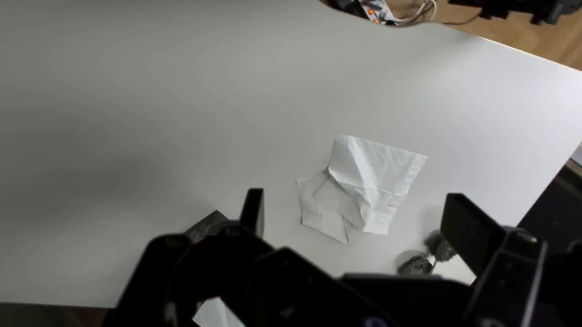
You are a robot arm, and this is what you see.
**Question:** what depth is the spot at (43, 49) at
No need to be exact. Write numbers in words.
**Answer:** Fifty centimetres.

**Question:** how about the loose crumpled white wipe at (377, 172), is it farther than 40 centimetres from the camera
Return a boolean.
**Answer:** True

**Question:** What distance is there between the box at (206, 224) and the loose crumpled white wipe at (377, 172)? No need to be exact. Write numbers in words.
**Answer:** Thirty-seven centimetres.

**Question:** what is distance between the spot at (43, 49) and the spot at (375, 54)
No need to be exact. Write numbers in words.
**Answer:** Fifty-three centimetres.

